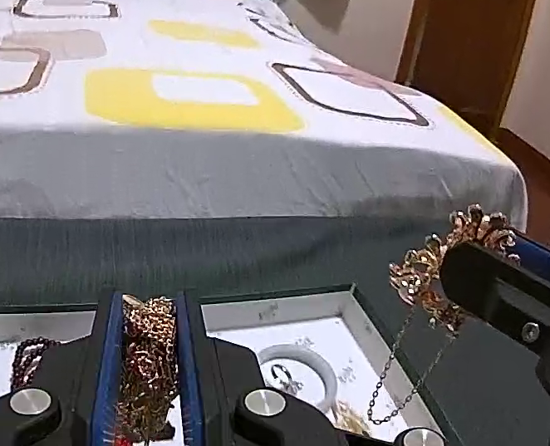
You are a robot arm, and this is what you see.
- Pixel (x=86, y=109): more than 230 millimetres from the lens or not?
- Yes
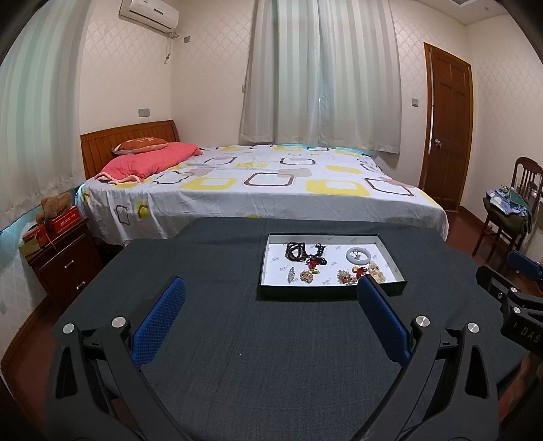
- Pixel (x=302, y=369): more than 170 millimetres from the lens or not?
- Yes
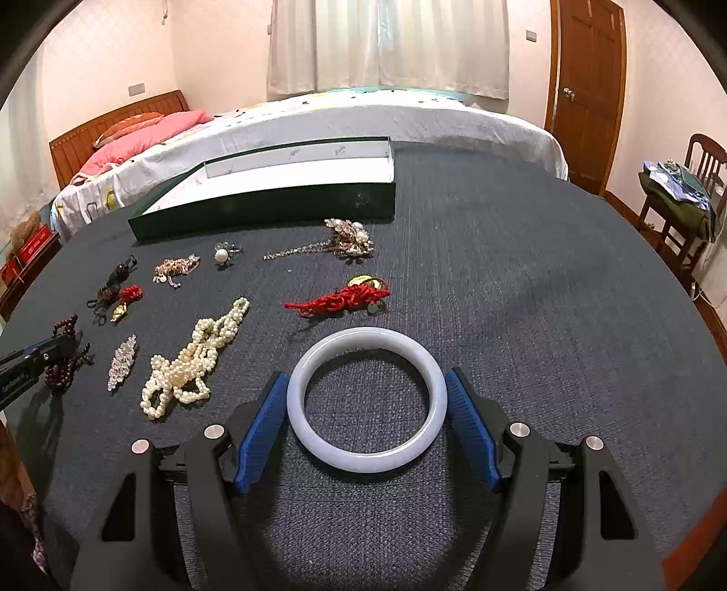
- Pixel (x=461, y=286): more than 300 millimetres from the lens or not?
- No
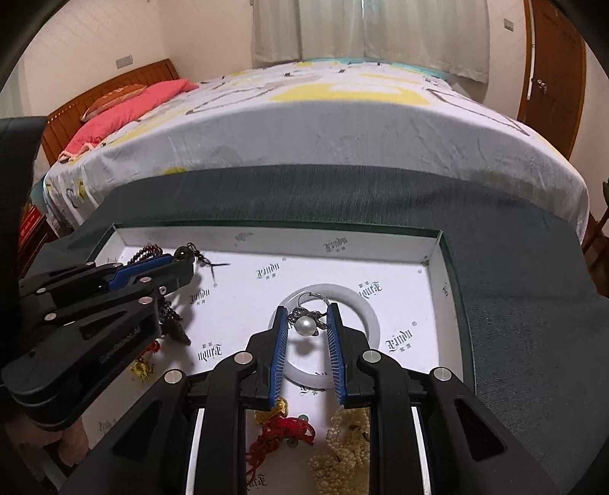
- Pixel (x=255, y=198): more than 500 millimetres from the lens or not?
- No
